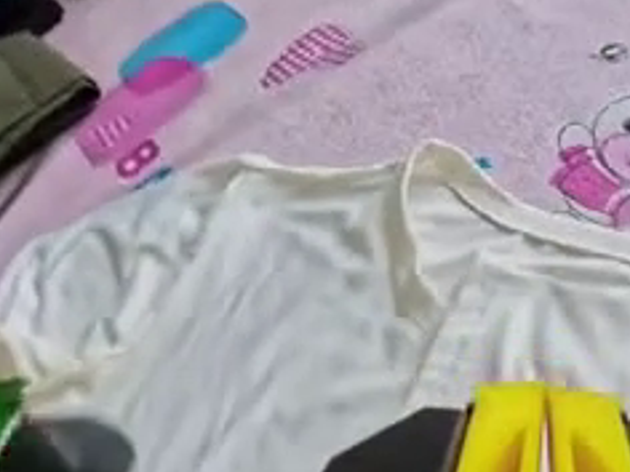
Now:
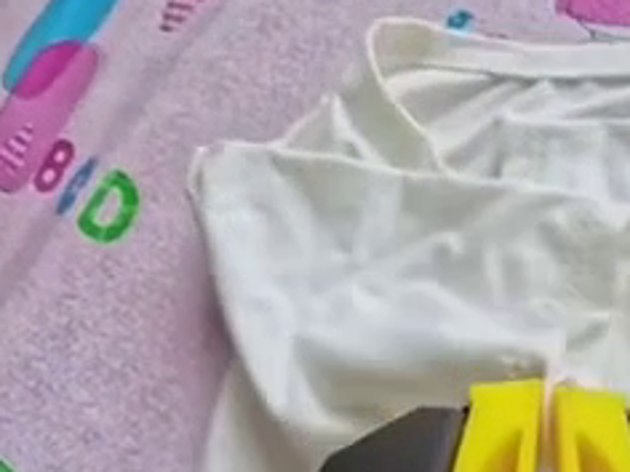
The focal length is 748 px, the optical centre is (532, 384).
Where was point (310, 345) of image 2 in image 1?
[279, 370]
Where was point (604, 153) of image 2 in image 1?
[538, 301]
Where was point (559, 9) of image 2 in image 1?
[553, 181]
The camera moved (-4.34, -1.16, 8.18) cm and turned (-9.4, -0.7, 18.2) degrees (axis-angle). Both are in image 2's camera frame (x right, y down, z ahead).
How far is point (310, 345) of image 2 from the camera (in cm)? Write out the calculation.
In image 1: (279, 370)
Lens distortion: too large to triangulate
Depth ≈ 29.1 cm
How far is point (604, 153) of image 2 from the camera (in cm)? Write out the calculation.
In image 1: (538, 301)
Lens distortion: too large to triangulate
Depth ≈ 28.0 cm
